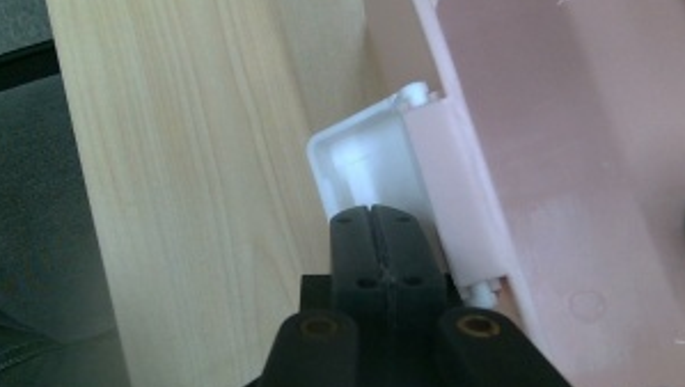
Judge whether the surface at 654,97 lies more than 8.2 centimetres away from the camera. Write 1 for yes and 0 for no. 1
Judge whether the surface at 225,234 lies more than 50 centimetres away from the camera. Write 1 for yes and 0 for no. 0
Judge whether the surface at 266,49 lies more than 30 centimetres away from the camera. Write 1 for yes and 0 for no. 0
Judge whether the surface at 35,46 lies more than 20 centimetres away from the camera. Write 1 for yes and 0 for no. 1
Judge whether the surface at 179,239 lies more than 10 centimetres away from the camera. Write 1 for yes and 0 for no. 1
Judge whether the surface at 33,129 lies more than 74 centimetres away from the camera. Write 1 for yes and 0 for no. 0
